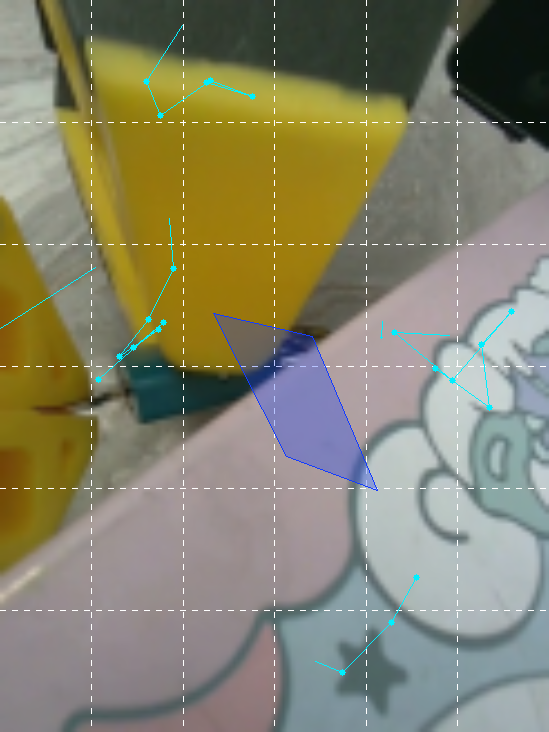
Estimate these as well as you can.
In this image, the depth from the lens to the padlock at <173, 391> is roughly four inches.
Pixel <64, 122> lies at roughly five inches from the camera.
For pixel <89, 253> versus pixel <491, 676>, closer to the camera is pixel <491, 676>.
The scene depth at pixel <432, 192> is eleven inches.
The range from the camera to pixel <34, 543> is three inches.
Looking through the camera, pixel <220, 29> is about two inches away.
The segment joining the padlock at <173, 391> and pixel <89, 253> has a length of three inches.
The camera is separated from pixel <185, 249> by three inches.
